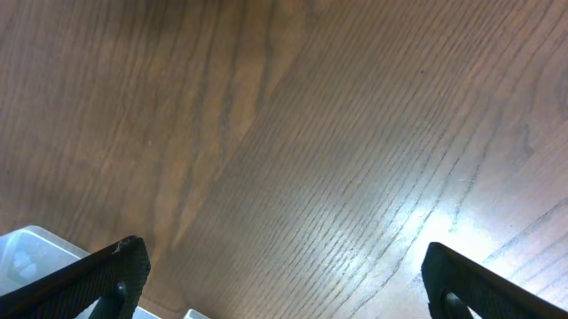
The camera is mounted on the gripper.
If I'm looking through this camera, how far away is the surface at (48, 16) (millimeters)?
210

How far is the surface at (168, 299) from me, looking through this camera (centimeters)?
26.2

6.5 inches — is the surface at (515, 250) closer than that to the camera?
Nope

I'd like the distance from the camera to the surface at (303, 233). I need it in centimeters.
23.1

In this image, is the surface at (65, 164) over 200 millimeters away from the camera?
Yep

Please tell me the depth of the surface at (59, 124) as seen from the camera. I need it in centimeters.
23.1

